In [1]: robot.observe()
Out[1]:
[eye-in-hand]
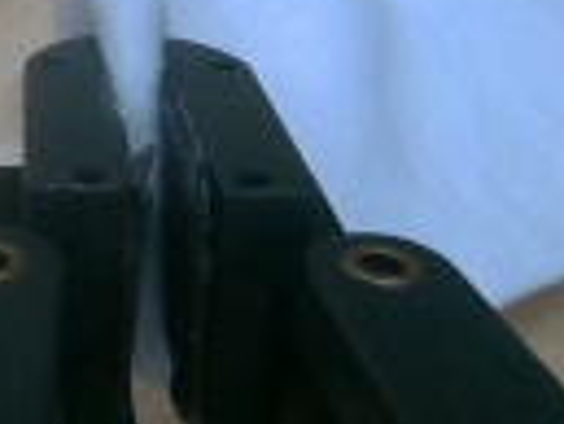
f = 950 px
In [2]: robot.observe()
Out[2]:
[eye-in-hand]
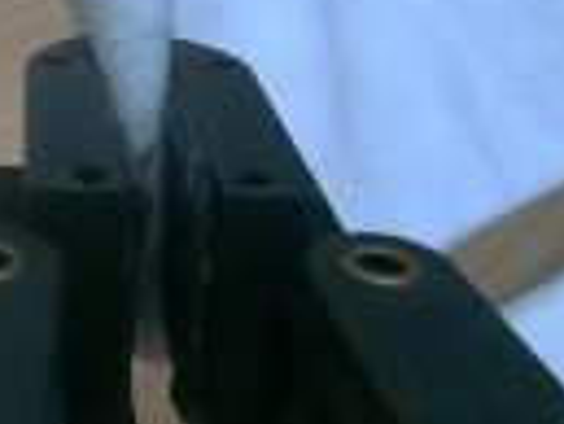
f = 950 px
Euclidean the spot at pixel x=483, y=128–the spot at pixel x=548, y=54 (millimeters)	27
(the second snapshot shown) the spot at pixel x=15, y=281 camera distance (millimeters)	71
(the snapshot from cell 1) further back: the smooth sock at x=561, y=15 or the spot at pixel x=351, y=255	smooth sock at x=561, y=15
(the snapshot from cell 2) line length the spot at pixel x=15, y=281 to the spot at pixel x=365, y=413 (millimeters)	27
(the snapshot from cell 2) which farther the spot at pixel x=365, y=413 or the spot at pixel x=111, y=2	spot at pixel x=111, y=2
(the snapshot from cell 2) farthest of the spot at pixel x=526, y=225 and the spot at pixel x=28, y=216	spot at pixel x=526, y=225
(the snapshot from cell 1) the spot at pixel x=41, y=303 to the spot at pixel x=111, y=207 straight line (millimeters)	14
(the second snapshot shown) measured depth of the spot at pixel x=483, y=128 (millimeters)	149
